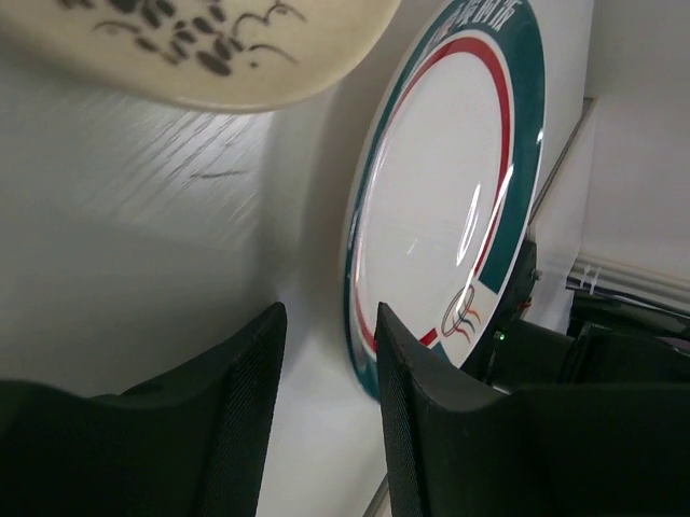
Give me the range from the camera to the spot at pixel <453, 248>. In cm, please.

About 24.9 cm.

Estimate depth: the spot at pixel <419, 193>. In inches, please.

About 7.9 in.

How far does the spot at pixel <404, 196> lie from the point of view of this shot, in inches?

About 7.5 in from the camera.

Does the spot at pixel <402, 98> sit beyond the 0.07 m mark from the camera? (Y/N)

Y.

